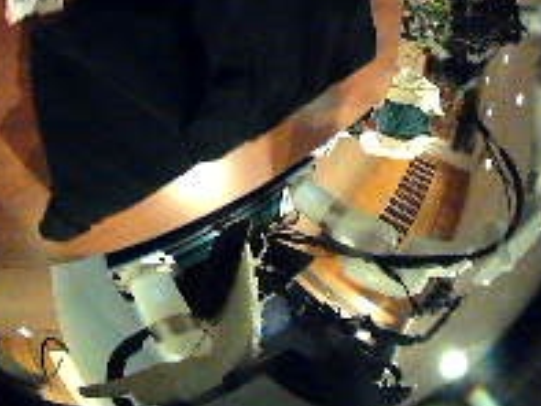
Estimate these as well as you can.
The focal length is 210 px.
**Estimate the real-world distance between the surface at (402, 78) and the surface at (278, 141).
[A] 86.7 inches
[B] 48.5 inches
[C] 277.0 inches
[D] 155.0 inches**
[B] 48.5 inches

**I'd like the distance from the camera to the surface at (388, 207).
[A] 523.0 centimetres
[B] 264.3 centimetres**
[A] 523.0 centimetres

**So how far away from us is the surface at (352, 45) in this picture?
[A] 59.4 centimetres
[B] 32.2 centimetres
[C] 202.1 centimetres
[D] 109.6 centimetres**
[B] 32.2 centimetres

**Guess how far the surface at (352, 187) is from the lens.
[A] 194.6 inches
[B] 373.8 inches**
[A] 194.6 inches

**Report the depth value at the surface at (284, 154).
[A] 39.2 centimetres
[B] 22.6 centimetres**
[A] 39.2 centimetres

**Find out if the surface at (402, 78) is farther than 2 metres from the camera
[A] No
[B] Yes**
[A] No

